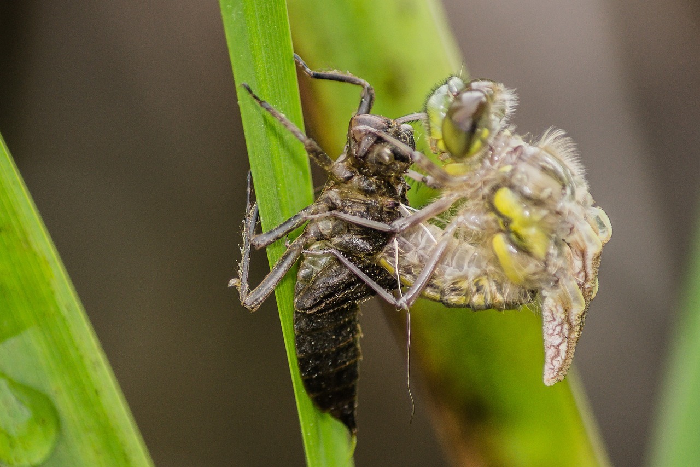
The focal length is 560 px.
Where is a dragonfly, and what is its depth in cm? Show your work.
Position in the image: (500, 219)
Edge pixels: (437, 89), (567, 371)
Span in the image = sqrt((567 - 437)**2 + (371 - 89)**2) = 311 px
Real span ~ 2.3 cm
Depth = focal length * real span / span in the image = 560 * 2.3 / 311 = 4.1 cm
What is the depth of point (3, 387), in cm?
3.1
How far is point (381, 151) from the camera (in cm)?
4.3
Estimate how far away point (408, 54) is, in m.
0.037
